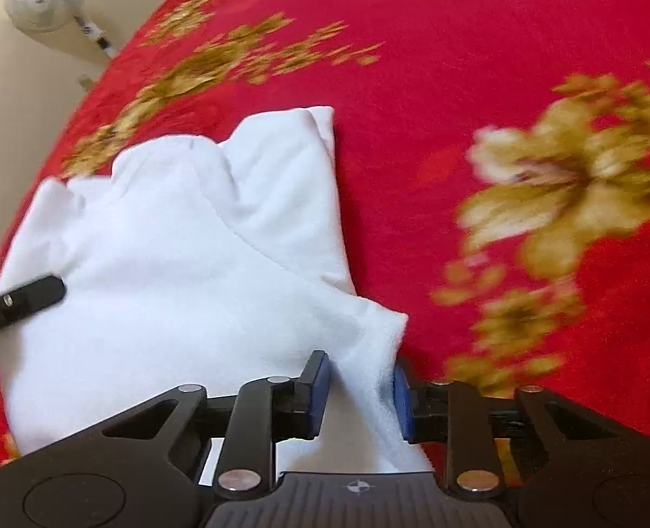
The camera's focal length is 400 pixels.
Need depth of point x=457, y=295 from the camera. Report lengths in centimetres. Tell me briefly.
Maybe 19.3 centimetres.
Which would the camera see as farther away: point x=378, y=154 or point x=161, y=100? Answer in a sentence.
It would be point x=161, y=100.
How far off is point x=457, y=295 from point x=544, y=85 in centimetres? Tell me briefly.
Estimated: 17.8 centimetres.
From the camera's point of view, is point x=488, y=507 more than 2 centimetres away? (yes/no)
yes
